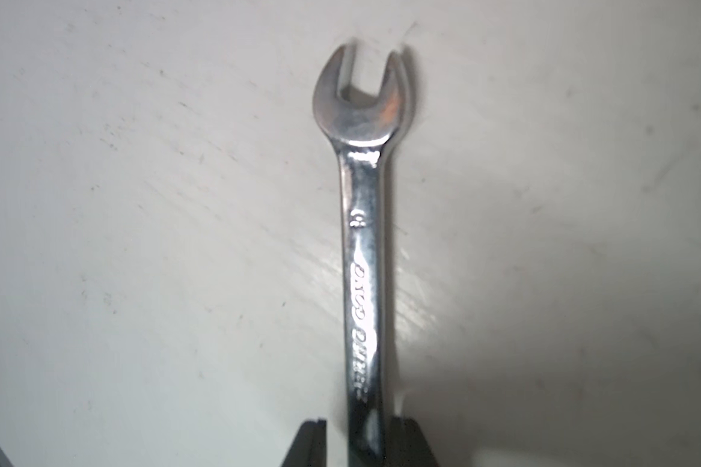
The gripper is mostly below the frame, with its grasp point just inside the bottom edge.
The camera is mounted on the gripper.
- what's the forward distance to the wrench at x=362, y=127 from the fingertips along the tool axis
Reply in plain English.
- Looks like 2.0 centimetres.
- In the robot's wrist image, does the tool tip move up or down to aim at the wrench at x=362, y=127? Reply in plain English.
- Up in the wrist-cam view.
